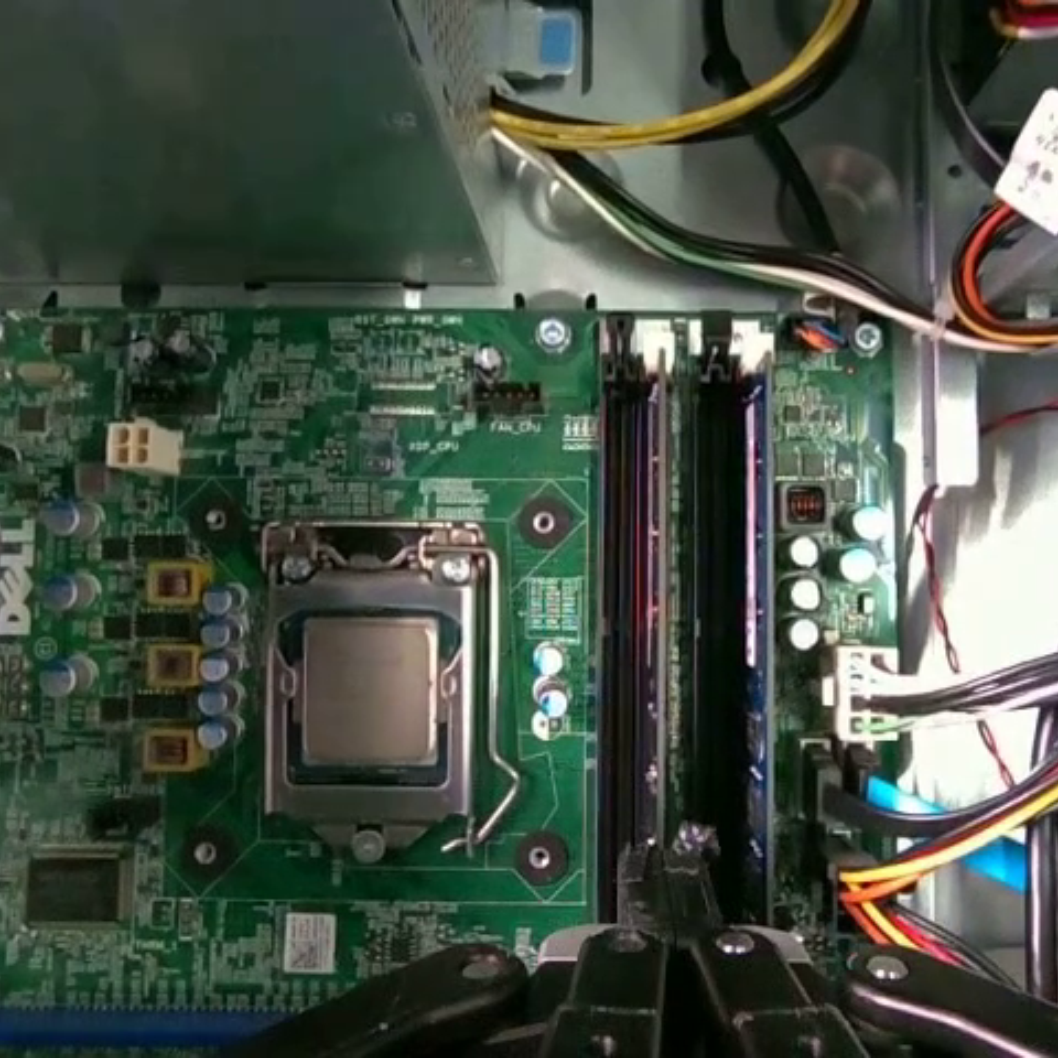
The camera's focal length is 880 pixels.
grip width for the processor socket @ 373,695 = 3.1 centimeters
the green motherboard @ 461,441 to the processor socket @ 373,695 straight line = 6.0 centimeters
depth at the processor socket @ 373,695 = 19.2 centimeters
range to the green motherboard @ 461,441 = 20.2 centimeters
